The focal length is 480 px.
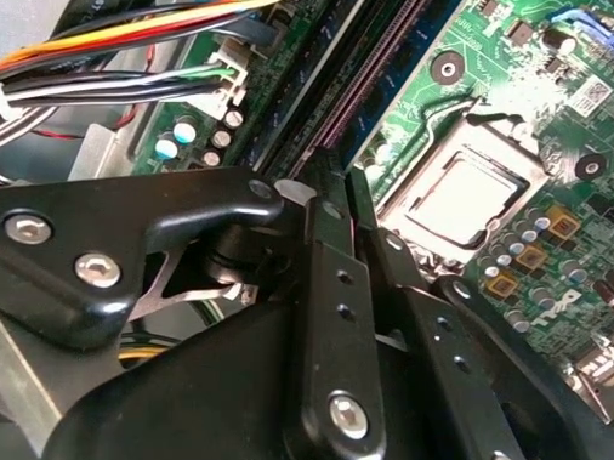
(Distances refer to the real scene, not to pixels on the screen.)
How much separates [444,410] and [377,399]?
1.2 cm

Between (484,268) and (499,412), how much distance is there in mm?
141

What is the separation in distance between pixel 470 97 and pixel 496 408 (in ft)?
0.40

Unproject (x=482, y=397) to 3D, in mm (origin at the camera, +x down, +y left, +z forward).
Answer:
(28, -29, 82)

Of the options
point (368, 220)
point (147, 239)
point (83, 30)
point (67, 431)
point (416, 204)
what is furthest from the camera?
point (416, 204)

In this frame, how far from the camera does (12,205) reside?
76mm

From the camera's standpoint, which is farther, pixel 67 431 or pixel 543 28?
pixel 543 28

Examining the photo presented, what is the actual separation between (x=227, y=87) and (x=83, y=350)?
0.10 meters

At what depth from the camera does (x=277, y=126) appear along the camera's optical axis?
0.16 meters

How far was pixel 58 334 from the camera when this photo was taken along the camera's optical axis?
0.07 metres

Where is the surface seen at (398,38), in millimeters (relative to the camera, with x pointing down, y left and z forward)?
(-62, -30, 154)

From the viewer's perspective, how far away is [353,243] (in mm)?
130

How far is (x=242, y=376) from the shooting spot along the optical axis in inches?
2.89

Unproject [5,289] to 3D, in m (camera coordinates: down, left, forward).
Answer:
(0.009, 0.043, 0.068)

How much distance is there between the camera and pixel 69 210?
0.08 meters

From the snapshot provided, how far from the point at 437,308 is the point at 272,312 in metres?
0.04

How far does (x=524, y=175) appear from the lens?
0.19 m

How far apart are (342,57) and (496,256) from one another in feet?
0.36

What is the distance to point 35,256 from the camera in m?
0.07

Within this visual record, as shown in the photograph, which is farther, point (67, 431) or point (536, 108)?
point (536, 108)

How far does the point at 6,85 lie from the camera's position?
0.364ft

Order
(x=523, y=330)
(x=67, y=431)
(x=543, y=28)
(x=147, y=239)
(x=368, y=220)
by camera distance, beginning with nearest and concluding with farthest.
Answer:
1. (x=67, y=431)
2. (x=147, y=239)
3. (x=368, y=220)
4. (x=543, y=28)
5. (x=523, y=330)

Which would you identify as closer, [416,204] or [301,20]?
[301,20]
